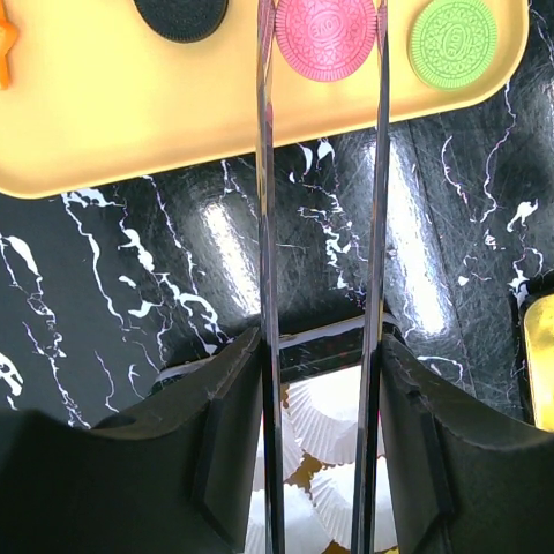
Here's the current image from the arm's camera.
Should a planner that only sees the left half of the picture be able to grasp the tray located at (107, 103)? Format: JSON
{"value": "yes"}
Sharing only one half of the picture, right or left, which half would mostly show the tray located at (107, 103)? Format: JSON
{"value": "left"}
